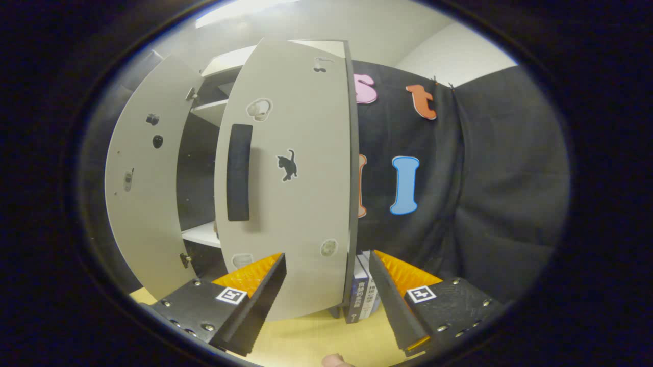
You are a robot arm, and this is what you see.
Looking through the camera, the small black cat-silhouette sticker seen at (288,165) is about 28 cm away.
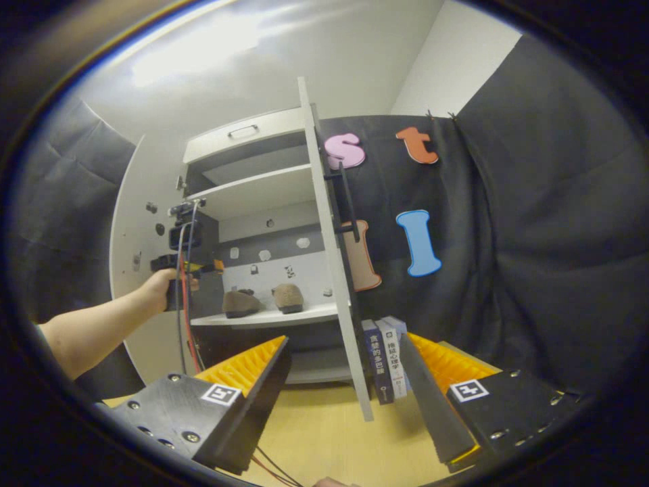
Looking through the camera, point (313,151) is about 30 cm away.
